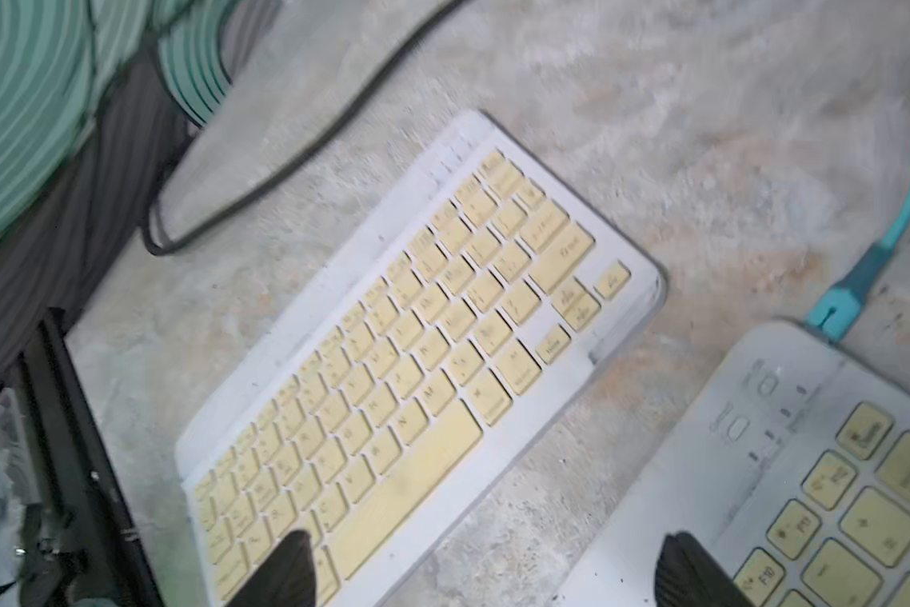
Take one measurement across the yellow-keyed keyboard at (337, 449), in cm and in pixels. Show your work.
Actual span ~ 23.9 cm
Endpoints: (211, 586), (573, 197)
Span in pixels = sqrt((573 - 211)**2 + (586 - 197)**2) = 531 px
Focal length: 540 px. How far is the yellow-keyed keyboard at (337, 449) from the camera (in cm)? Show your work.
Distance from the camera = focal length * actual span / span in pixels = 540 * 23.9 / 531 = 24.3 cm
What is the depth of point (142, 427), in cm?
33.4
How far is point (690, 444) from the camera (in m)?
0.177
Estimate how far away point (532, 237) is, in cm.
23.6
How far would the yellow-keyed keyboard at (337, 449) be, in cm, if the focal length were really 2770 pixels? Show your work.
Distance from the camera = focal length * actual span / span in pixels = 2770 * 23.9 / 531 = 124.7 cm
